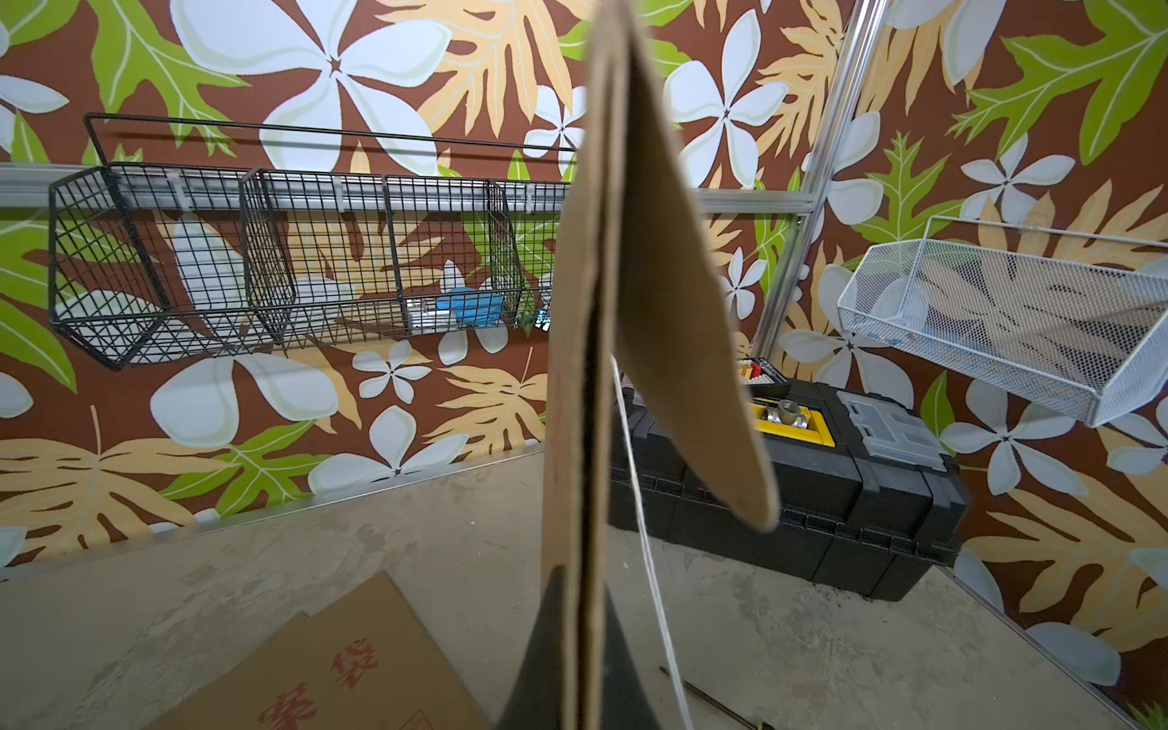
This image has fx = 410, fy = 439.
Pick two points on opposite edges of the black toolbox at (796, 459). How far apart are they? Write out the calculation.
Real span: about 24.2 cm
Edge pixels: (767, 567), (817, 384)
Span in the image = sqrt((817 - 767)^2 + (567 - 384)^2) = 190 px
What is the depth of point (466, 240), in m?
0.531
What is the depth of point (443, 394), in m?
0.622
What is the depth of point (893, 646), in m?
0.470
